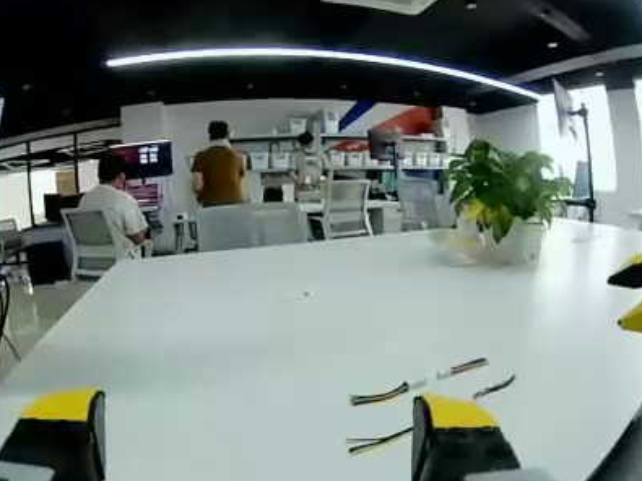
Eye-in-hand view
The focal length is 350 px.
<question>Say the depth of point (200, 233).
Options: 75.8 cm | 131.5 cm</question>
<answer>131.5 cm</answer>
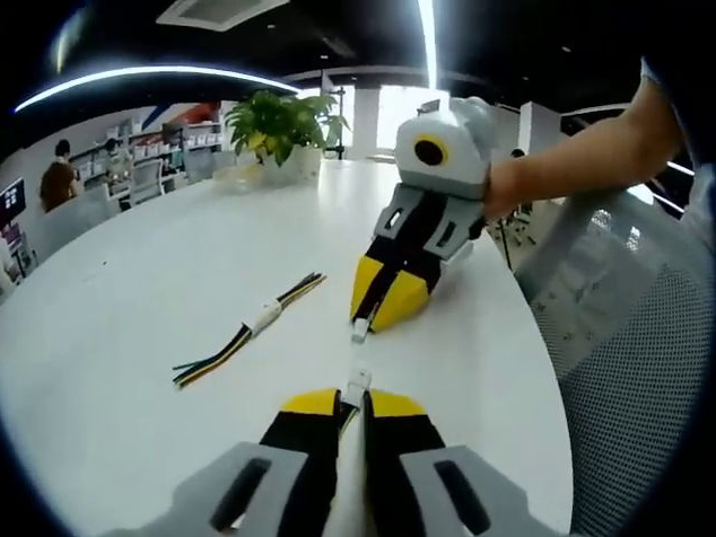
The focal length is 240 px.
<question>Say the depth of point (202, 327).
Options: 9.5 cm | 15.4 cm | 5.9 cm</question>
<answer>15.4 cm</answer>
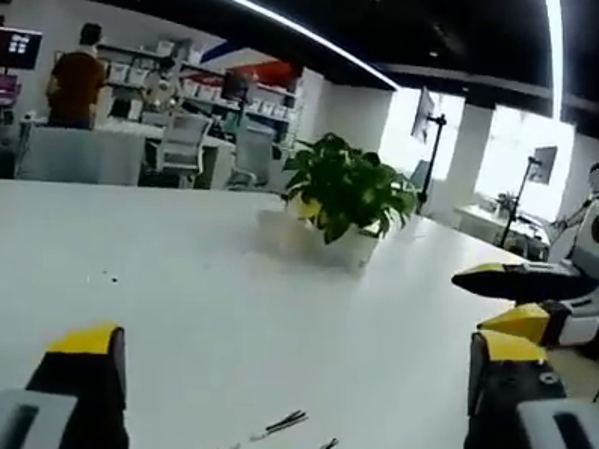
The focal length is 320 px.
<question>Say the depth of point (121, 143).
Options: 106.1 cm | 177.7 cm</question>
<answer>106.1 cm</answer>
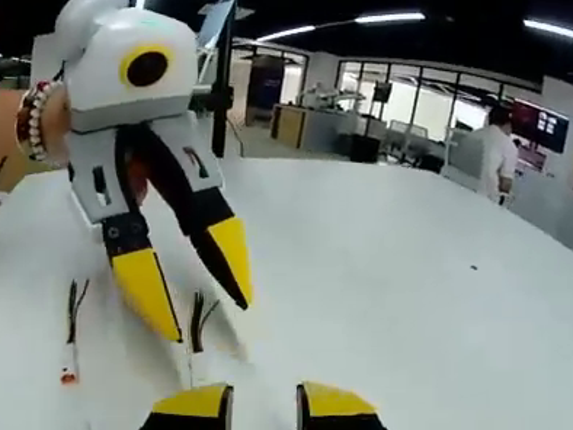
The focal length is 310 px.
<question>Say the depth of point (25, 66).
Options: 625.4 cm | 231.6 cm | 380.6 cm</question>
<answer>380.6 cm</answer>
